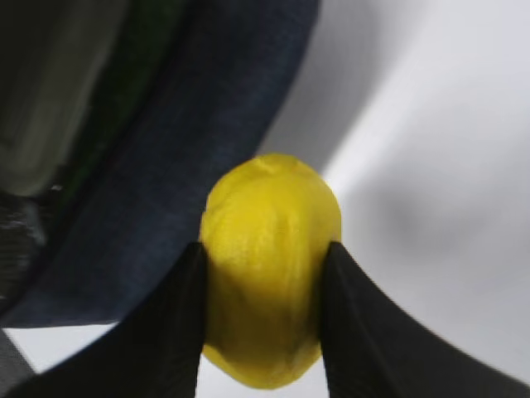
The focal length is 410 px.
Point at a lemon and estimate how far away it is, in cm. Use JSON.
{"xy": [271, 221], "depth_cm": 10.2}
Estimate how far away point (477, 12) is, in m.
0.193
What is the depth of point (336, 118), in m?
0.222
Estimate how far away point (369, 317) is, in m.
0.079
